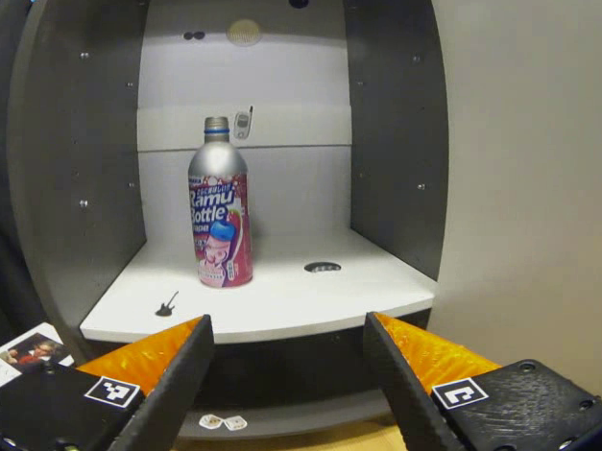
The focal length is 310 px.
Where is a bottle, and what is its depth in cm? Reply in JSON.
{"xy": [218, 164], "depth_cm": 28.9}
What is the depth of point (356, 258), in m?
0.378
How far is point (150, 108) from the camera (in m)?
0.423
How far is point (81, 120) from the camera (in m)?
0.237
